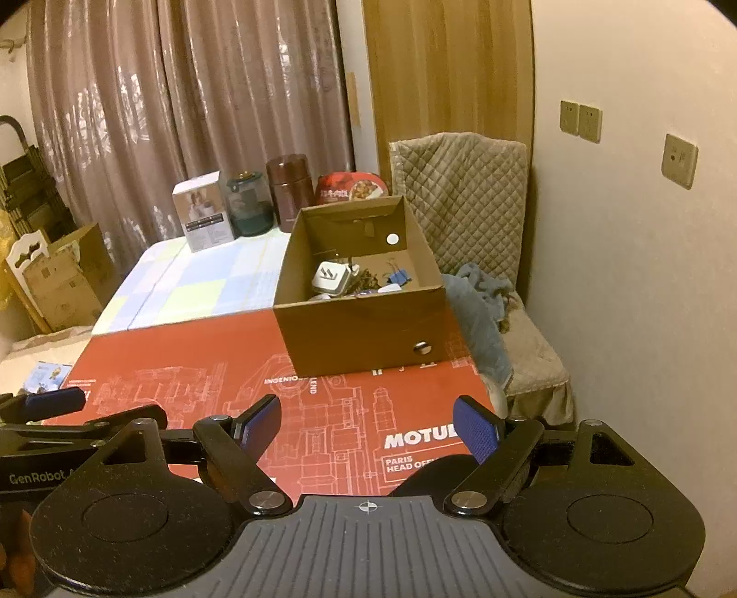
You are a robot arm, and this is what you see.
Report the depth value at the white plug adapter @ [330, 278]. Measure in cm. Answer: That's 61.0 cm.
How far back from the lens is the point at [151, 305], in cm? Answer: The camera is 68.6 cm from the point at [151, 305].
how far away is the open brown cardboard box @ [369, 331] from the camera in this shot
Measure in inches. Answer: It's roughly 17.1 in from the lens.
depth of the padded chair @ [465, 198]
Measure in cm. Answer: It's 92.3 cm away.
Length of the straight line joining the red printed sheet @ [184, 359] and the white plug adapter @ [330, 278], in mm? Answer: Straight line: 298 mm.
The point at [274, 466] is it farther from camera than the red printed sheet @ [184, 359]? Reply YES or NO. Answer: NO.
